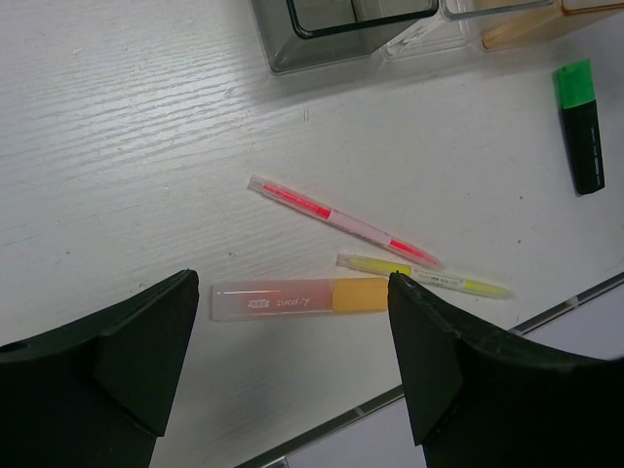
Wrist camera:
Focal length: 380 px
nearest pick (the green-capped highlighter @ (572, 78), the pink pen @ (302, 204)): The pink pen
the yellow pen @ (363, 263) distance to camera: 260mm
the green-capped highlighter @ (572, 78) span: 103mm
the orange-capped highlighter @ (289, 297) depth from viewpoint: 244mm
